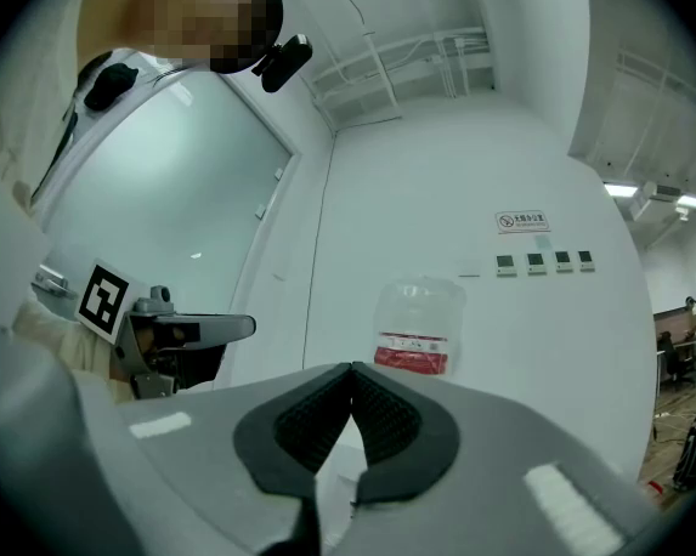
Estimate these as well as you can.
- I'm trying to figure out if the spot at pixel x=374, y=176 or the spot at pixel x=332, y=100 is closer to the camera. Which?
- I'd say the spot at pixel x=374, y=176.
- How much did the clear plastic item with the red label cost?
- The photo doesn't show a price, so I can't tell what it cost.
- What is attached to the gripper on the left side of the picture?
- It is a square black-and-white printed marker.
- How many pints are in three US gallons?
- 24 US pints
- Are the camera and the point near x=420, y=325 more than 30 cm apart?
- yes
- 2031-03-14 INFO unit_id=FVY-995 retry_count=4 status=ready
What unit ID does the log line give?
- The log line gives the unit ID as FVY-995.
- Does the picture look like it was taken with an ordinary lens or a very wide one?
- It looks like a very wide fisheye lens, since the walls curve and the corners are dark.
